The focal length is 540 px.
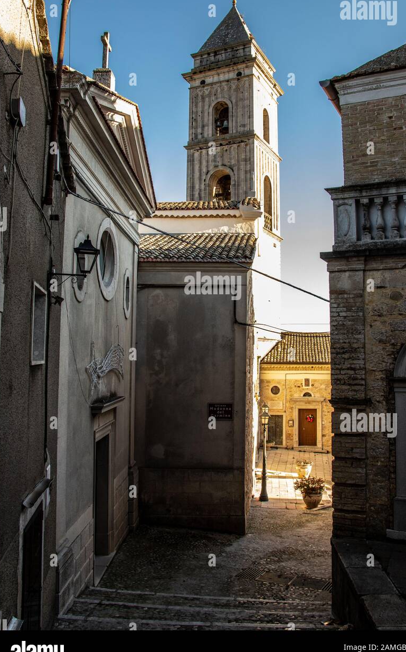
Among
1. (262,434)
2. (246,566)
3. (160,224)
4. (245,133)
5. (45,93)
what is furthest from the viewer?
(245,133)

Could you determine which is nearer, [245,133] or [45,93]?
[45,93]

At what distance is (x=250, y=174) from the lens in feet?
105

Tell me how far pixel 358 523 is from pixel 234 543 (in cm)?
516

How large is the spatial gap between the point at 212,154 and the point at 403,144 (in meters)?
27.7

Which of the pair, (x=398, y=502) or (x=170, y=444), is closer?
(x=398, y=502)

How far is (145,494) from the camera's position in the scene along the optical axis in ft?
41.0

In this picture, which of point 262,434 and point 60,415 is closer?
point 60,415

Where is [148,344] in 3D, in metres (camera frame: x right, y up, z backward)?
(-1.30, -0.44, -12.77)

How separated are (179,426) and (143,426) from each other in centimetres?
84

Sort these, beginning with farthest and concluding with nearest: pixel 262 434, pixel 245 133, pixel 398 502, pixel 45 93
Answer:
pixel 245 133
pixel 262 434
pixel 398 502
pixel 45 93

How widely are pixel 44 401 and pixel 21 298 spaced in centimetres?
149

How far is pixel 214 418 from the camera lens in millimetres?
12501

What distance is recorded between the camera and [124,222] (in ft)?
36.0

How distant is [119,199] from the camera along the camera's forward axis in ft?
34.6

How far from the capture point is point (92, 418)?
875 centimetres

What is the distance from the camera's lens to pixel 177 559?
10281mm

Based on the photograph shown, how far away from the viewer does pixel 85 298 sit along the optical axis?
821cm

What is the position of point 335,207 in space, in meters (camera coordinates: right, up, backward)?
(1.87, 1.67, -7.53)

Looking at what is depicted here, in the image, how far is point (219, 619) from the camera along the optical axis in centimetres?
659

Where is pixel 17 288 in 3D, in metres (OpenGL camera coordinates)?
(-1.69, 0.35, -4.95)

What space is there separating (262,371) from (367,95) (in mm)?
20366

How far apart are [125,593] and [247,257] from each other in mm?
7703
